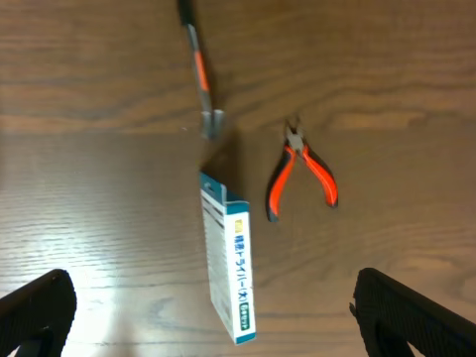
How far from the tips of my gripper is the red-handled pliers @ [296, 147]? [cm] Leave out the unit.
26.5
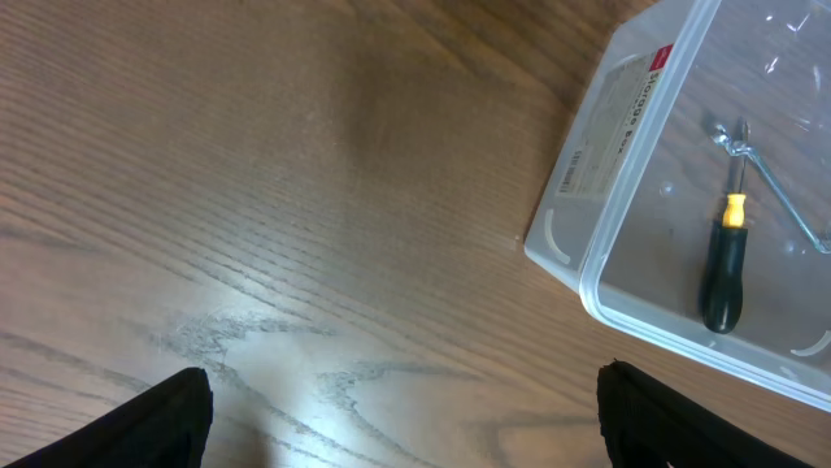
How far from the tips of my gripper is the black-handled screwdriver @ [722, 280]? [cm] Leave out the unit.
29.9
